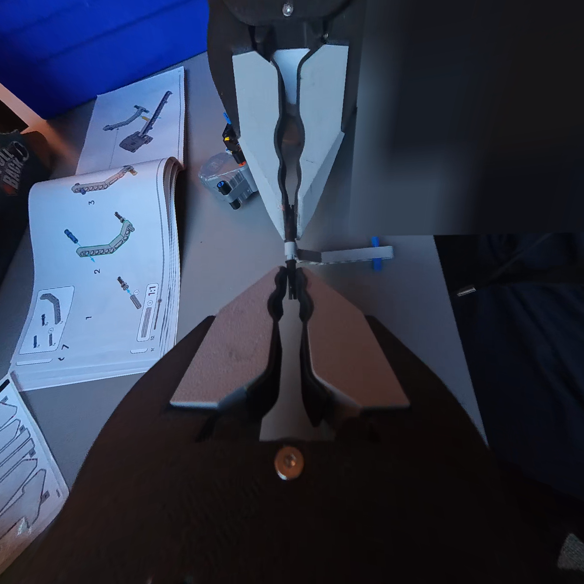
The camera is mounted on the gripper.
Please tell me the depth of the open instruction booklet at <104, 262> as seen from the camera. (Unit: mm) Around 208mm.
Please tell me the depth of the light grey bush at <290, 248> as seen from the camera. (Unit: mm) Around 150mm.
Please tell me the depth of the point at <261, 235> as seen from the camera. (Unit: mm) Around 203mm.
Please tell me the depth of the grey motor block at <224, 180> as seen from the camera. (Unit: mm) Around 194mm.
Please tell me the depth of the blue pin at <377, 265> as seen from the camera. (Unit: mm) Around 171mm.
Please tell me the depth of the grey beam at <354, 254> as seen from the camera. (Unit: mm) Around 175mm.
